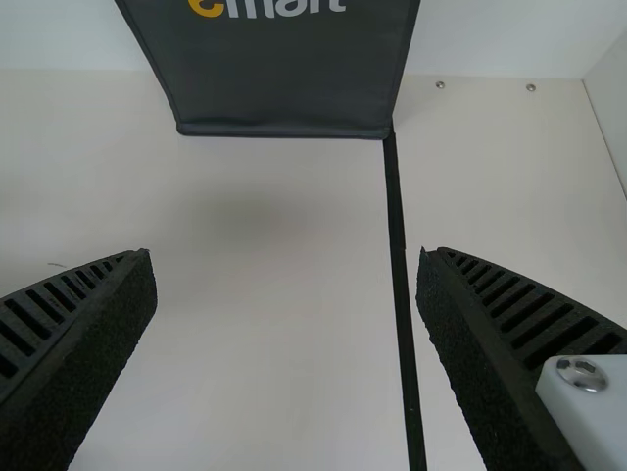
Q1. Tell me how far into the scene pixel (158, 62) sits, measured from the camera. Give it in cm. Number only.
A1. 43.7

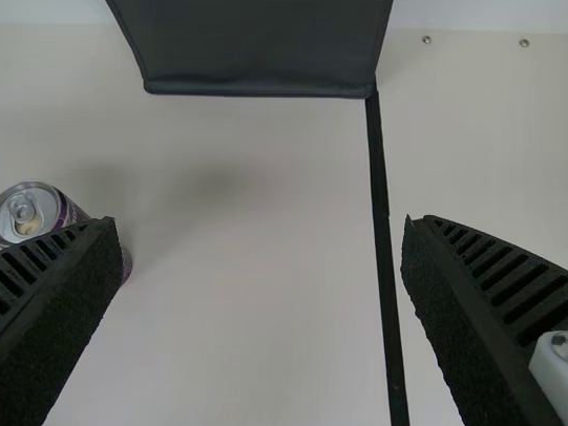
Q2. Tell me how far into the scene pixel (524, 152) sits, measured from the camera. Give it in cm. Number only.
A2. 50.0

